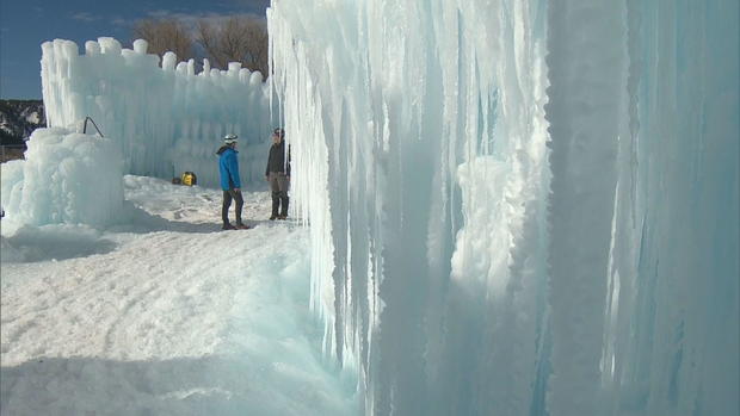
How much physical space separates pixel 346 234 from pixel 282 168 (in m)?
6.00

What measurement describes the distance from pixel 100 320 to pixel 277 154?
5.01 m

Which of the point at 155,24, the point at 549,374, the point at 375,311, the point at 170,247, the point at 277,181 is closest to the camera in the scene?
the point at 549,374

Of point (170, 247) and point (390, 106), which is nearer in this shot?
point (390, 106)

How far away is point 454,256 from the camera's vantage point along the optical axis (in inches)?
95.7

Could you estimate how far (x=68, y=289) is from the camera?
4191mm

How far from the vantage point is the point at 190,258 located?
5977mm

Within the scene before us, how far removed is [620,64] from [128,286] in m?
4.26

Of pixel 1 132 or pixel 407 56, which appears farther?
pixel 1 132

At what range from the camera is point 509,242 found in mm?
2242

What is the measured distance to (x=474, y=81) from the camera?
219 centimetres

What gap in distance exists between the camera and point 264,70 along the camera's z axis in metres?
26.7

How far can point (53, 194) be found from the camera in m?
7.11

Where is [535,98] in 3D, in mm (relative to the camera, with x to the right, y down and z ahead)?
(614, -408, 2146)

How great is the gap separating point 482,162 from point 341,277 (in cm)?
92

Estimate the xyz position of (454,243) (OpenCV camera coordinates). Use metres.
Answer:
(0.38, 0.16, 2.59)

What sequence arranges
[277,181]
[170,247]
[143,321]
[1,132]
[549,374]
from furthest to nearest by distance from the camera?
[277,181] > [170,247] > [143,321] > [1,132] > [549,374]

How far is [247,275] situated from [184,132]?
944 centimetres

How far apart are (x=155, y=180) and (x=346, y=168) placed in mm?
10323

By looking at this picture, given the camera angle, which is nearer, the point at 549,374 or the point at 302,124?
the point at 549,374

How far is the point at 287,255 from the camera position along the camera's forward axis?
5422 mm

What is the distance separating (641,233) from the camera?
208cm

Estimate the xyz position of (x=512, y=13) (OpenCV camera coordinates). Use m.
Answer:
(0.50, -0.68, 2.03)
